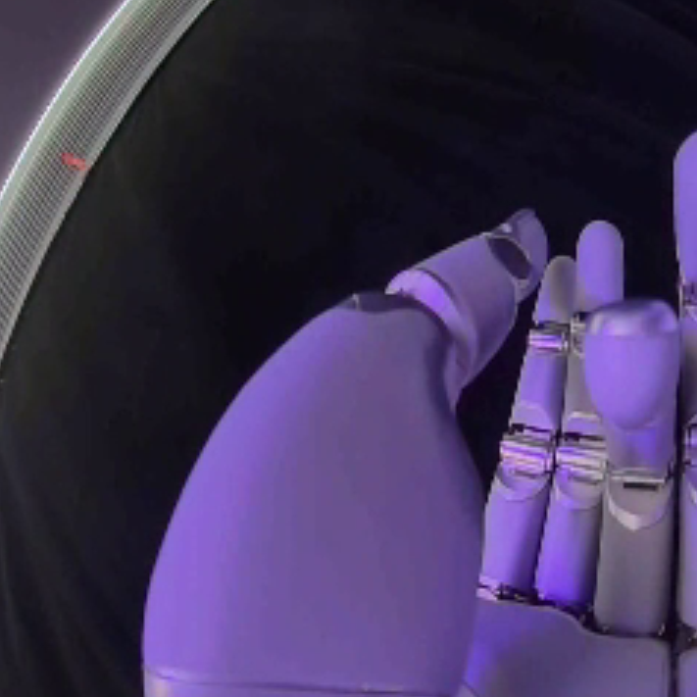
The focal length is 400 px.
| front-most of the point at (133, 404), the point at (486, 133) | point at (486, 133) |
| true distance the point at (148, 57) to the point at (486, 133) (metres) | 1.16 |
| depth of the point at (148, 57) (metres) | 1.18 |
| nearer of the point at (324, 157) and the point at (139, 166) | point at (324, 157) |
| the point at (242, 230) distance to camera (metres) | 0.82 |
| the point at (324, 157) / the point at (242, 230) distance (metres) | 0.20 |
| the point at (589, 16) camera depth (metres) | 0.70 |
